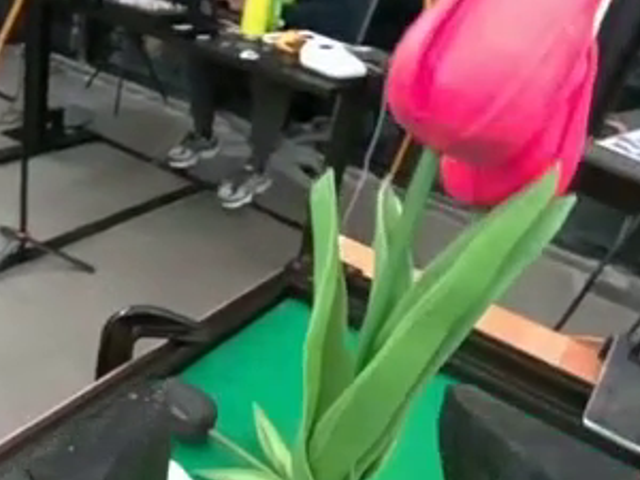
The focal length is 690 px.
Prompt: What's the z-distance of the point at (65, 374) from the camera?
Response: 1.704 m.

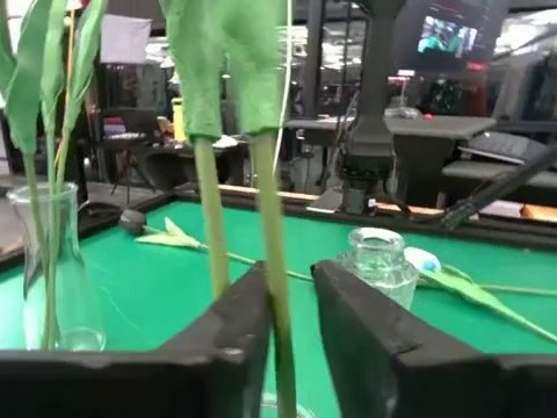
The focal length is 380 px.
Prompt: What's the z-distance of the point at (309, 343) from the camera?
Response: 0.348 m.

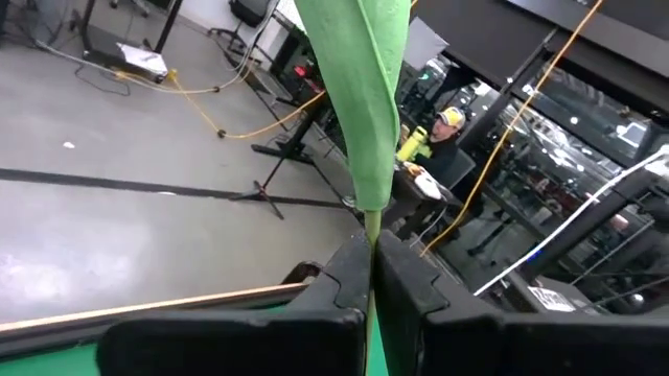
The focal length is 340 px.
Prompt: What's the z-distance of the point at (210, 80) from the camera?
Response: 3.451 m.

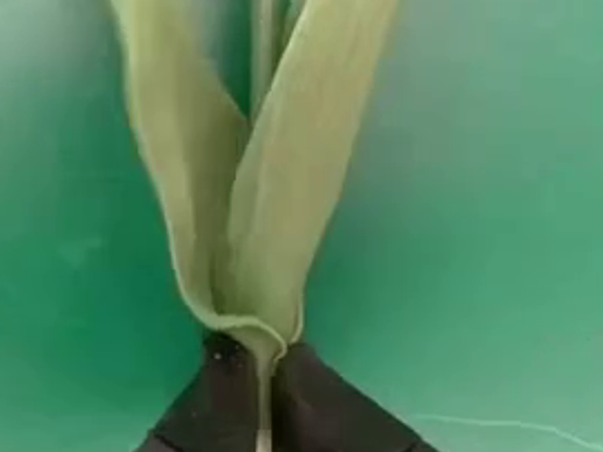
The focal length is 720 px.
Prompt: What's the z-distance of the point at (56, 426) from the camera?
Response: 0.104 m.

